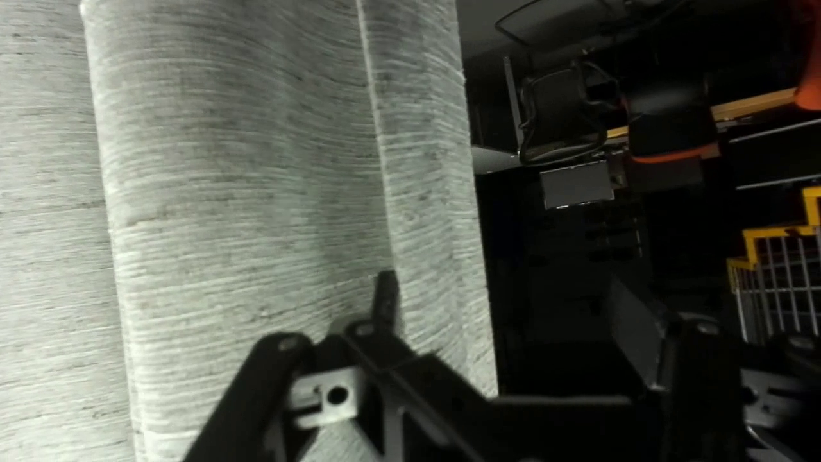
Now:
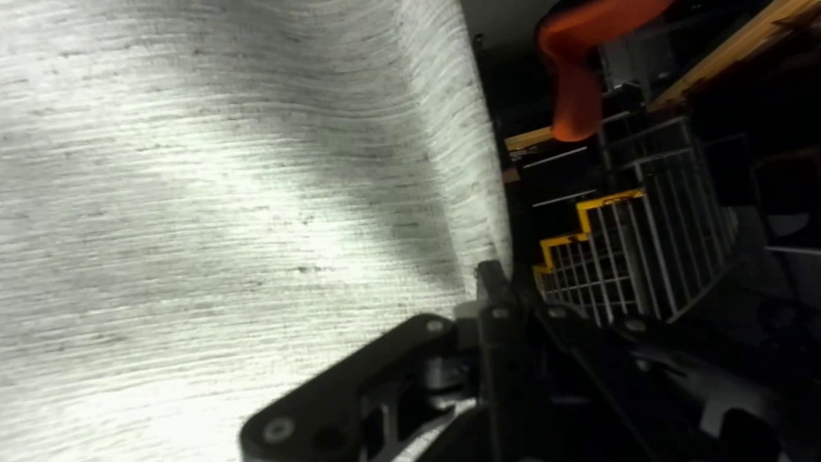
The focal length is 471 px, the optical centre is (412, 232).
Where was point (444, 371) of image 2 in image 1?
on the gripper
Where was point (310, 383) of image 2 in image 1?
on the gripper
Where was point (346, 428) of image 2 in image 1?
on the gripper
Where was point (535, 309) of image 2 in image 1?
on the gripper
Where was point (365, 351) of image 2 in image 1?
on the gripper
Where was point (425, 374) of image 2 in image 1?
on the gripper
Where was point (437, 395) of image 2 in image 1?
on the gripper
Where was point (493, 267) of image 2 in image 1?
on the gripper
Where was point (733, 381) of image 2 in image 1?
on the gripper
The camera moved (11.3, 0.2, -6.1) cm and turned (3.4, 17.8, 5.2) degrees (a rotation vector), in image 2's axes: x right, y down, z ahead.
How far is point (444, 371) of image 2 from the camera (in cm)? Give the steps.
In image 1: it moves with the camera, so can't triangulate
Depth ≈ 12.1 cm
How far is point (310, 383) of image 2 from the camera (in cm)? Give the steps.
In image 1: it moves with the camera, so can't triangulate
Depth ≈ 9.9 cm
